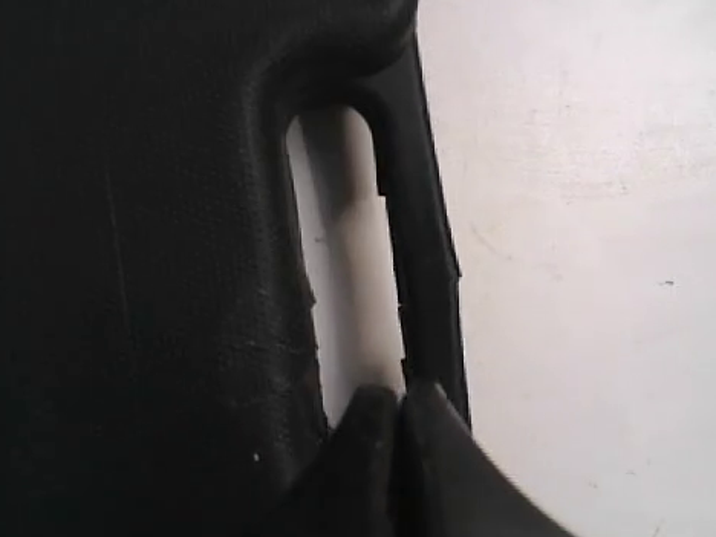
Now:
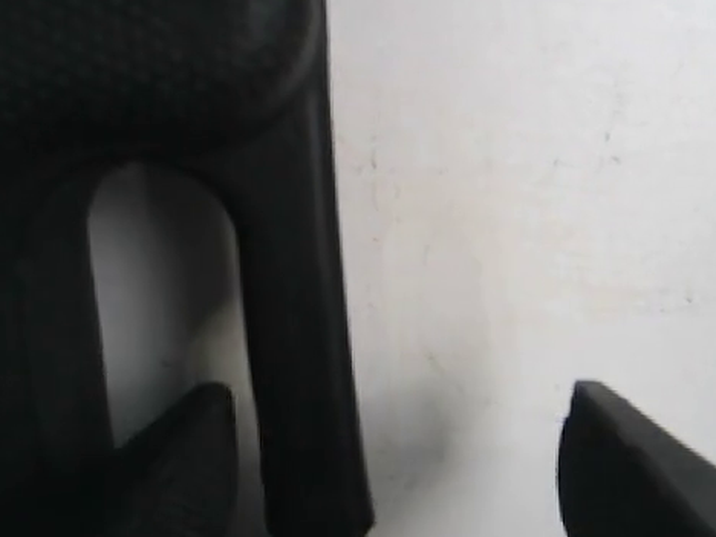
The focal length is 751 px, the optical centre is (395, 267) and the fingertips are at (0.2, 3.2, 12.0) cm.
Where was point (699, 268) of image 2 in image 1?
[627, 168]
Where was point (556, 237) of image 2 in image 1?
[538, 154]
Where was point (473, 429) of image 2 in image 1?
[503, 275]
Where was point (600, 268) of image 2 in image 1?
[568, 171]
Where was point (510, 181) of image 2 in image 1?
[507, 122]
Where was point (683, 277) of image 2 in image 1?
[618, 174]
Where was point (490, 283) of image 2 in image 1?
[504, 183]
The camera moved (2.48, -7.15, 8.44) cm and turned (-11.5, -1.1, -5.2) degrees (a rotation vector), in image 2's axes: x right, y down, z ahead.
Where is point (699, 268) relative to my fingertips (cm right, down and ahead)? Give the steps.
Same point in image 1: (627, 168)
Lens distortion: small
Without the rotation = (627, 168) rotated by (11.5, 1.1, 5.2) degrees = (669, 31)
Disparity in y = 31 - 268 = -237 px
Pixels from centre = 31 - 267 = -236 px
Depth = (focal length * move down - pixels from centre * move ahead) / disparity = (751 * (-7.15) - (-236) * 8.44) / (-237) = (-5369.65 - (-1991.84)) / (-237) = -3377.81 / (-237) = 14.3 cm
Right of the camera = (x - centre x) * depth / focal length = (699 - 395) * 14.3 / 751 = 5.8 cm
Down from the camera = (y - centre y) * depth / focal length = (268 - 267) * 14.3 / 751 = 0.0 cm
From the fingertips = (right, down, depth) - fingertips = (5.8, 0.0, 14.3) - (0.2, 3.2, 12.0) = (5.6, -3.2, 2.3) cm
Between the fingers? no
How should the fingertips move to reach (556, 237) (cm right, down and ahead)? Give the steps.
Same point in image 1: (538, 154)
Lens distortion: small
Without the rotation = (538, 154) rotated by (11.5, 1.1, 5.2) degrees = (578, 7)
Disparity in y = 7 - 237 = -230 px
Pixels from centre = 7 - 267 = -260 px
Depth = (focal length * move down - pixels from centre * move ahead) / disparity = (751 * (-7.15) - (-260) * 8.44) / (-230) = (-5369.65 - (-2194.4)) / (-230) = -3175.25 / (-230) = 13.8 cm
Right of the camera = (x - centre x) * depth / focal length = (556 - 395) * 13.8 / 751 = 3.0 cm
Down from the camera = (y - centre y) * depth / focal length = (237 - 267) * 13.8 / 751 = -0.6 cm
From the fingertips = (right, down, depth) - fingertips = (3.0, -0.6, 13.8) - (0.2, 3.2, 12.0) = (2.8, -3.8, 1.8) cm
Between the fingers? no
